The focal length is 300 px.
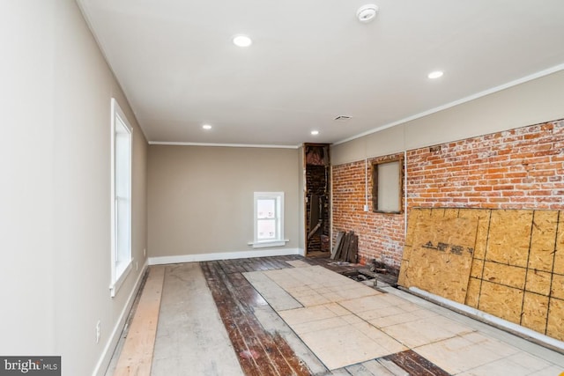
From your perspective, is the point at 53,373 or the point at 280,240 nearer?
the point at 53,373

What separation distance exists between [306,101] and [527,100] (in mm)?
2392

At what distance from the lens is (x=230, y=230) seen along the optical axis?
22.0 ft

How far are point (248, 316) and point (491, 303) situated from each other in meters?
2.67

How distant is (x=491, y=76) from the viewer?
307cm

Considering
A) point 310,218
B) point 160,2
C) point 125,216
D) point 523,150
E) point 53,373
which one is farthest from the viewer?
point 310,218

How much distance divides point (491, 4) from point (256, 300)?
12.3 feet

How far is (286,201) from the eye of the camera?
23.3 ft

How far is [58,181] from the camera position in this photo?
1.52m

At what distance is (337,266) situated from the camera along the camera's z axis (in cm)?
574

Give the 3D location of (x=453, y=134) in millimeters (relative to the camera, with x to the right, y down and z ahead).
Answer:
(2289, -718, 3945)

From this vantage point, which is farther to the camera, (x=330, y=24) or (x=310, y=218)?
(x=310, y=218)

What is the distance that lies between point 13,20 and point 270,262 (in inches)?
222

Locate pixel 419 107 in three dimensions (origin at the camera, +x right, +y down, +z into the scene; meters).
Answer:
(1.93, -1.12, 4.14)

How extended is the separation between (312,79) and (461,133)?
7.15ft

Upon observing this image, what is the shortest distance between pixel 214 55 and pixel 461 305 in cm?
381

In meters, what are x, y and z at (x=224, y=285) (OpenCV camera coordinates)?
(-0.90, 1.53, 4.61)

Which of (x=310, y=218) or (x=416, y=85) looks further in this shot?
(x=310, y=218)

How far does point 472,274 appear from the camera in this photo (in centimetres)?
346

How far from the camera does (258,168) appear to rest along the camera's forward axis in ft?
22.7

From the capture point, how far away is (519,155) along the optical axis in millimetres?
3207

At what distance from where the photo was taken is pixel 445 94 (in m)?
3.61

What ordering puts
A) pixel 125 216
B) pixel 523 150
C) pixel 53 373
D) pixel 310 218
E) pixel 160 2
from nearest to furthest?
pixel 53 373
pixel 160 2
pixel 523 150
pixel 125 216
pixel 310 218
